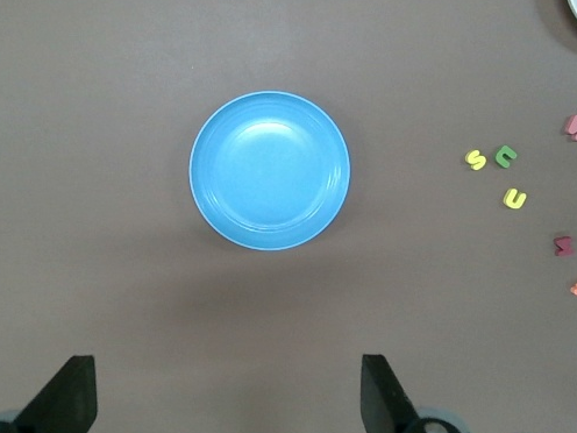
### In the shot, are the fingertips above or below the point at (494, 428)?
Above.

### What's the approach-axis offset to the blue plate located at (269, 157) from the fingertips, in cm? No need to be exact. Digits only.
41

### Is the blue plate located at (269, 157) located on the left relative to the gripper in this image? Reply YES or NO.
NO.

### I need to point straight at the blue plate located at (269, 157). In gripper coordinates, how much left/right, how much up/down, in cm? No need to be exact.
right: 2, then up: 7

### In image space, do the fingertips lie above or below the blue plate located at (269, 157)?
Below.

